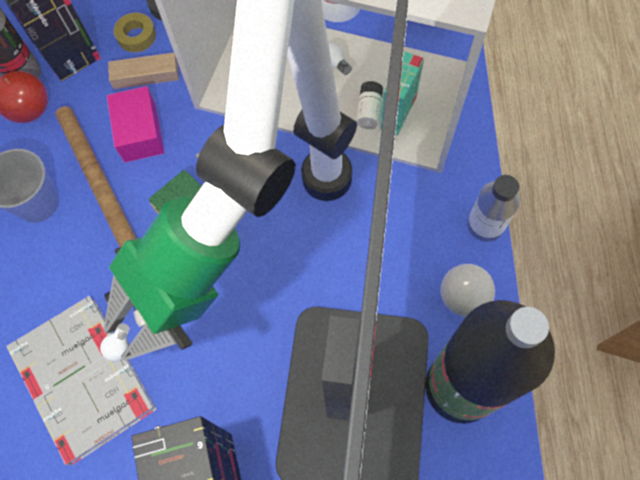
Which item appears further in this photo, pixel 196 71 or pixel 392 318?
pixel 196 71

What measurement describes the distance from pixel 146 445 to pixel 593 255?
1.489 metres

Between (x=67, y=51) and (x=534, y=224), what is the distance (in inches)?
51.87

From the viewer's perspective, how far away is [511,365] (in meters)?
0.543

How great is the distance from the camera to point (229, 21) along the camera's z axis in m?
0.978

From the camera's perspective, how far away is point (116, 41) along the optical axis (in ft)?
3.321

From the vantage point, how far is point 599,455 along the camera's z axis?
1578 mm

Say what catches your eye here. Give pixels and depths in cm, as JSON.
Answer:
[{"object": "block", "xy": [143, 71], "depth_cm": 96.2}]

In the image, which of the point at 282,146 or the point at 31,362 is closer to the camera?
the point at 31,362

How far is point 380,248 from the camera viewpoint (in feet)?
1.289

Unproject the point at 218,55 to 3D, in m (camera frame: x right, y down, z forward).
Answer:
(-0.153, -0.278, 0.973)

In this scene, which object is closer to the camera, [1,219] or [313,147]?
[313,147]

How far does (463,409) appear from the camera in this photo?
27.14 inches

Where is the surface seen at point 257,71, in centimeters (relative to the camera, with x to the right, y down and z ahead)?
(-4.5, -12.2, 46.6)

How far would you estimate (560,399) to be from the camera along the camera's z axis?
163.0 cm

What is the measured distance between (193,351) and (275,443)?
0.513 ft

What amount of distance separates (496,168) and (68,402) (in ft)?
2.112

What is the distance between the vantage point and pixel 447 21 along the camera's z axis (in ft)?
2.106
